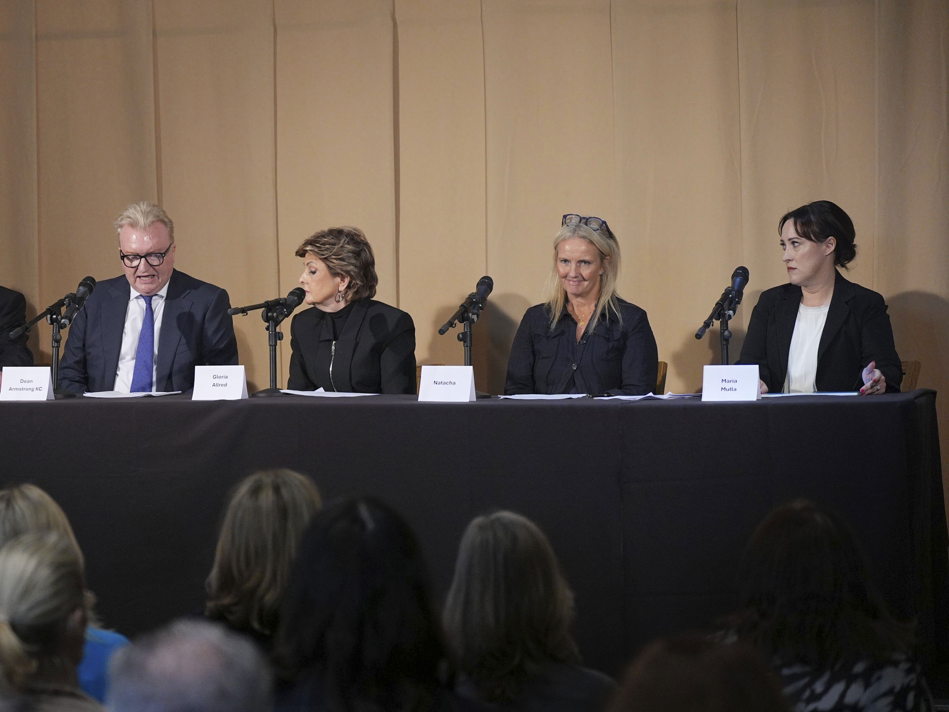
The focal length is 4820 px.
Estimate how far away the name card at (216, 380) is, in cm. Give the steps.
Edge pixels: (193, 384), (246, 383)
Physical span ≈ 14.4 cm
Span in pixels = √((246 − 193)² + (384 − 383)²) = 53 px
Depth = focal length × physical span ÷ span in pixels = 4820 × 14.4 ÷ 53 = 1309.6 cm
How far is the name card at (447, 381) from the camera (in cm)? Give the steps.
Edge pixels: (418, 390), (475, 390)
Physical span ≈ 15.4 cm
Span in pixels = 475 − 418 = 57 px
Depth = focal length × physical span ÷ span in pixels = 4820 × 15.4 ÷ 57 = 1302.2 cm
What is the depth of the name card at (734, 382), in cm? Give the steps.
Edge pixels: (702, 383), (759, 382)
Physical span ≈ 15.2 cm
Span in pixels = √((759 − 702)² + (383 − 382)²) = 57 px
Depth = focal length × physical span ÷ span in pixels = 4820 × 15.2 ÷ 57 = 1285.3 cm
